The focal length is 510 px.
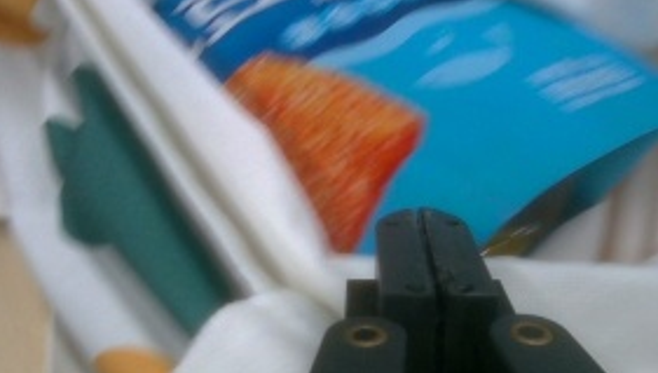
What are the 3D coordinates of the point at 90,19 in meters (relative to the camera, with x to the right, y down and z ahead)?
(-0.078, -0.055, 0.178)

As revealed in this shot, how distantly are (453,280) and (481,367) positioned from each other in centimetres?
1.3

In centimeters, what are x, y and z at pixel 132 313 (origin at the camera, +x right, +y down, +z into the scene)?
(-5.7, 3.7, 15.0)

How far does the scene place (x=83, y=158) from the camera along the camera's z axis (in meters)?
0.171

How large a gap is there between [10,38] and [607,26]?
0.229m

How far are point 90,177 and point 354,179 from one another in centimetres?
8.8

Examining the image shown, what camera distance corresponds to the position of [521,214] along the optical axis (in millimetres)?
114

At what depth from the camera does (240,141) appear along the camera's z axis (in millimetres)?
122

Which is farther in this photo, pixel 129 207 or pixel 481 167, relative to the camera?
pixel 129 207

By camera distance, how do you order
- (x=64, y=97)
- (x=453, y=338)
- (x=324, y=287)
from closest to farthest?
1. (x=453, y=338)
2. (x=324, y=287)
3. (x=64, y=97)

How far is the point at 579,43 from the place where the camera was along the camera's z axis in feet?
0.532

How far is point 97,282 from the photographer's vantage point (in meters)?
0.161

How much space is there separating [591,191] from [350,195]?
7.3 centimetres

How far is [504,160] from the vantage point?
4.91 inches

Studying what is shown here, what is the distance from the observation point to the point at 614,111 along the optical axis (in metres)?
0.138

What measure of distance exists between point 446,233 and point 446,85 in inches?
2.76

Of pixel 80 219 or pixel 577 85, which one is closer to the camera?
pixel 577 85

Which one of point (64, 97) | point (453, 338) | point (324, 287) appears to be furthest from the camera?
point (64, 97)

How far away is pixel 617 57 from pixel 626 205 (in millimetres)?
48

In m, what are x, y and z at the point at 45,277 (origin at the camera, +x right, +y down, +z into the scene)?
(-0.092, 0.030, 0.173)

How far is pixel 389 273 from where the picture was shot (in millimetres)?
80

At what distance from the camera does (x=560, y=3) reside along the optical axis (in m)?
0.175

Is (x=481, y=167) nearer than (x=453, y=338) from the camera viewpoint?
No
